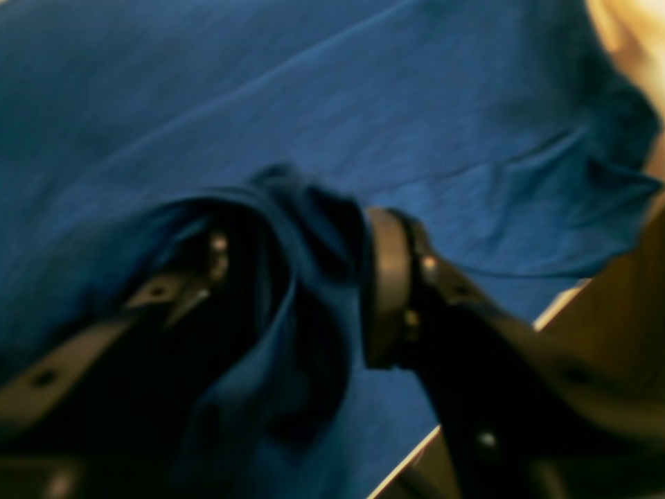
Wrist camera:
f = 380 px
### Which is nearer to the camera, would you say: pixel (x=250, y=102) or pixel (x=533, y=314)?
Pixel (x=250, y=102).

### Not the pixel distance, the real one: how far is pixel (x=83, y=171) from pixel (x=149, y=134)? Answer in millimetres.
Approximately 26mm.

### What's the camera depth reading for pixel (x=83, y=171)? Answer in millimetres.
Approximately 128mm.

